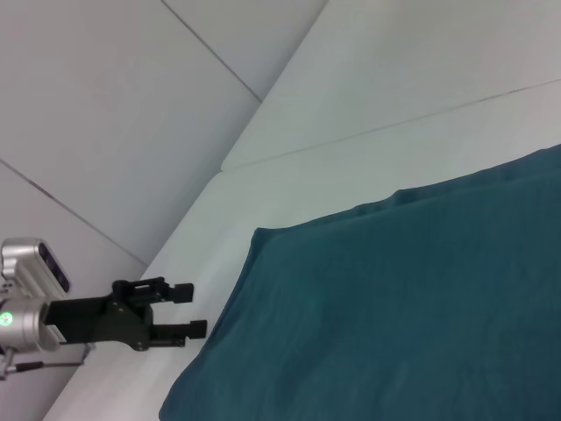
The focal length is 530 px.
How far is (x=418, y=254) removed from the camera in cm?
40.2

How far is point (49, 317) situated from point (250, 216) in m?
0.285

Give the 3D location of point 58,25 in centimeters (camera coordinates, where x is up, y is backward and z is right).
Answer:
(30.7, -88.0, -37.3)

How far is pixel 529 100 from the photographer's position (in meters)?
0.466

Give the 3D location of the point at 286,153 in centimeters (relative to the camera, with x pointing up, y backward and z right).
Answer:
(8.9, -79.0, 0.1)

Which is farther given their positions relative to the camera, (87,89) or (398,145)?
(87,89)

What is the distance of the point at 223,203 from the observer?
33.32 inches

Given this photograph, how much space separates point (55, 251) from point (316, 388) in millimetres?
634

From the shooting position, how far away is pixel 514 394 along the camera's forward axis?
0.285 metres

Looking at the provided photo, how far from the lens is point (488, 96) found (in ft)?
1.687

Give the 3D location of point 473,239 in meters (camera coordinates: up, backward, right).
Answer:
(-0.019, -0.380, 0.134)

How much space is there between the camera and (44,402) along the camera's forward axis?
0.863m

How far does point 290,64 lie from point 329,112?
1.141 ft

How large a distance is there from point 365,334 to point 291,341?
0.091 metres

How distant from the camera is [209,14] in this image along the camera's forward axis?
39.82 inches

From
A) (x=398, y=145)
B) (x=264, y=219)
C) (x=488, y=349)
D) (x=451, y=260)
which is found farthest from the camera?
(x=264, y=219)

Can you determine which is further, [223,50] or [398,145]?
[223,50]

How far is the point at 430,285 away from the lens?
0.380 metres

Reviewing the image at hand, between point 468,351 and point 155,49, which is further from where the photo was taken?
point 155,49

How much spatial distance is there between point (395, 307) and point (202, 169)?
0.685 m

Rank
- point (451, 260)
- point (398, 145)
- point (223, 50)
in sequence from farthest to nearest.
point (223, 50) > point (398, 145) > point (451, 260)

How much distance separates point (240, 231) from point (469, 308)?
0.422m

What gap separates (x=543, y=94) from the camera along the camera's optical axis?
45.9 cm
